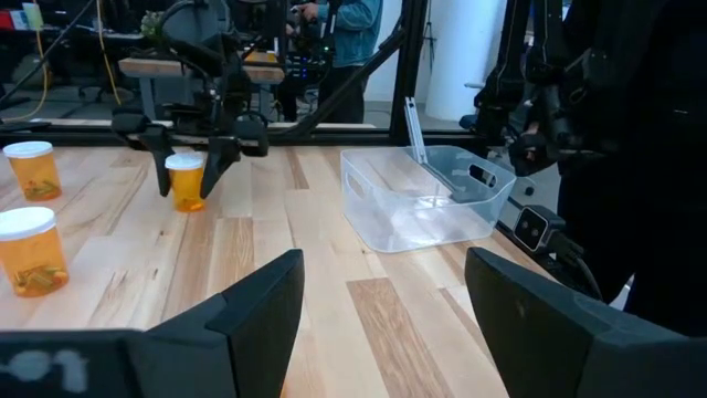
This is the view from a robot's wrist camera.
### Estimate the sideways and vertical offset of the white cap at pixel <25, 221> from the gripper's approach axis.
Shift 11.2 inches to the left and 2.4 inches down.

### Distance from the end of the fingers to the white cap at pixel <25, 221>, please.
13.4 inches in a straight line.

